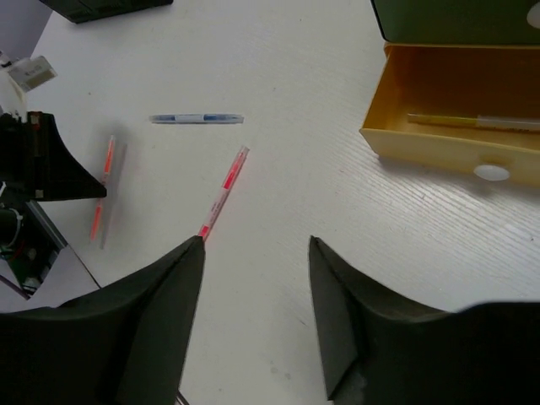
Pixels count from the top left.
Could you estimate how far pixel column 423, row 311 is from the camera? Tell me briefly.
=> From where the picture was taken, pixel column 423, row 311 is about 0.071 m away.
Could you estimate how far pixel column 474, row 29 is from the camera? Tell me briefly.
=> From where the picture was taken, pixel column 474, row 29 is about 0.198 m away.
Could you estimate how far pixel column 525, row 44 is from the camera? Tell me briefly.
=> From where the picture was taken, pixel column 525, row 44 is about 0.197 m away.
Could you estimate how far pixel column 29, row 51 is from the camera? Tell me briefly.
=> From where the picture was taken, pixel column 29, row 51 is about 0.680 m away.
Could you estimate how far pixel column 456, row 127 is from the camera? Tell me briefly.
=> From where the picture was taken, pixel column 456, row 127 is about 0.277 m away.
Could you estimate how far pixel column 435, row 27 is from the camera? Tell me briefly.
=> From where the picture was taken, pixel column 435, row 27 is about 0.207 m away.
